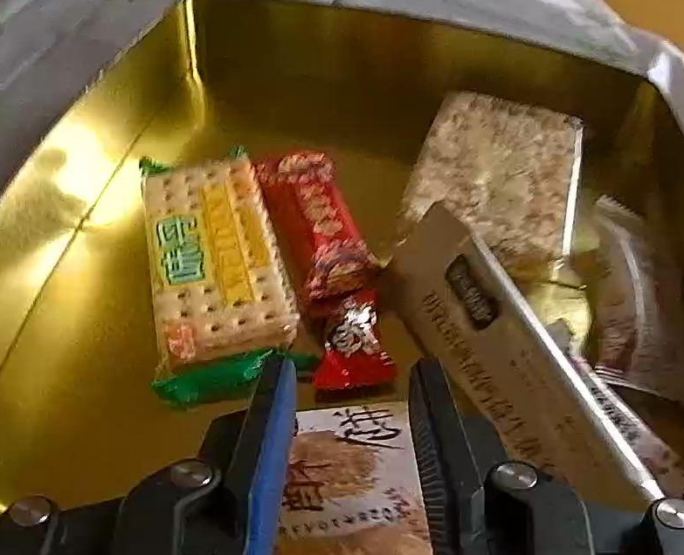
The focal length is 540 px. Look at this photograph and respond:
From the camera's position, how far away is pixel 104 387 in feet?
0.60

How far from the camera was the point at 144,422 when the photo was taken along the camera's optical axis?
0.18 m

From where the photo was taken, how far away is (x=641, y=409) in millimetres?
175

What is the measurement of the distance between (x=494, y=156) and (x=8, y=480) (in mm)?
241

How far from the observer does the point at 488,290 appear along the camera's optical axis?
0.584ft

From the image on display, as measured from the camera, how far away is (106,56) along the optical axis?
30.8cm

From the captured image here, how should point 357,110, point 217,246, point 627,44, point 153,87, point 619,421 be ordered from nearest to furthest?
point 619,421
point 217,246
point 153,87
point 357,110
point 627,44

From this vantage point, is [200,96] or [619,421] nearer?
[619,421]

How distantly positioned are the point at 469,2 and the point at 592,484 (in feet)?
1.21

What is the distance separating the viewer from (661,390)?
0.18 metres

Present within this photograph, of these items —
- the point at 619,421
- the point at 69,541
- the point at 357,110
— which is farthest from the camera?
the point at 357,110

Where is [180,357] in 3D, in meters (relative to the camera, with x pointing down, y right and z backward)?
(0.027, -0.054, -0.174)

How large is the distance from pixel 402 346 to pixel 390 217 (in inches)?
2.57

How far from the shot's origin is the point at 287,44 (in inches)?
10.97

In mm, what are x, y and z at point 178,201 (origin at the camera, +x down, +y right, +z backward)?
(-30, -66, -210)

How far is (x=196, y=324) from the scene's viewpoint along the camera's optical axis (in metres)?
0.18

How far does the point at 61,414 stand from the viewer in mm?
173

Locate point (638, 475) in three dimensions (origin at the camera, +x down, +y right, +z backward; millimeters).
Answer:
(61, 88, -136)

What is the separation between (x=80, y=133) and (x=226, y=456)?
0.18 metres

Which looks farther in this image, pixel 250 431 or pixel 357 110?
pixel 357 110

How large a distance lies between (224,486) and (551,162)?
21.0 centimetres

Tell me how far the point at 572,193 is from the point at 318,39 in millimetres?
158

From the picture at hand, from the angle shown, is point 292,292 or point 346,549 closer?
point 346,549
